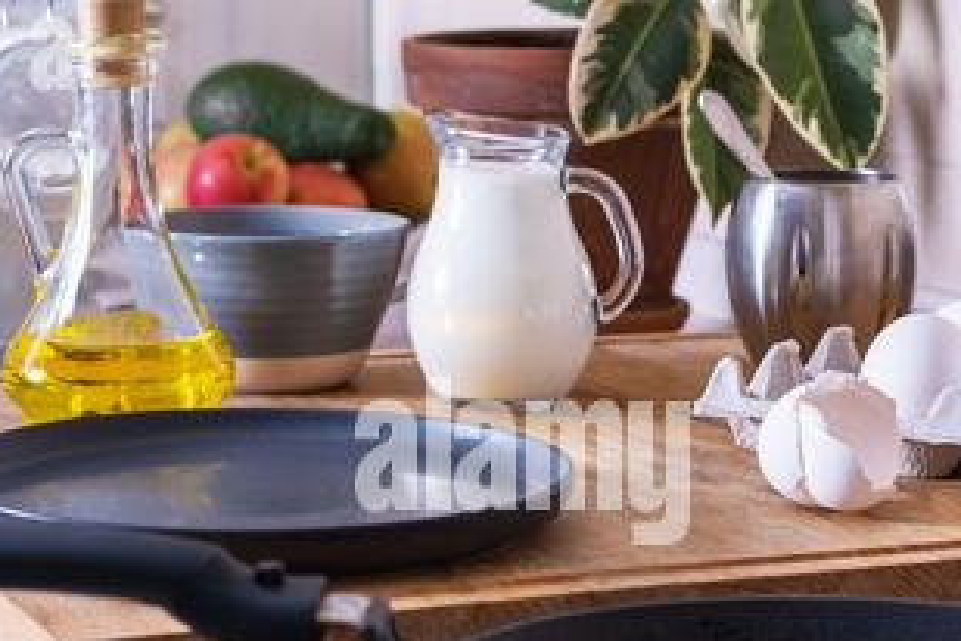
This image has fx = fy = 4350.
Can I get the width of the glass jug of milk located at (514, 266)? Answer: 0.11 meters
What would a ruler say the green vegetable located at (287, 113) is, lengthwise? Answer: 0.12 meters
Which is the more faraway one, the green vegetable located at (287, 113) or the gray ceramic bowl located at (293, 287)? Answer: the green vegetable
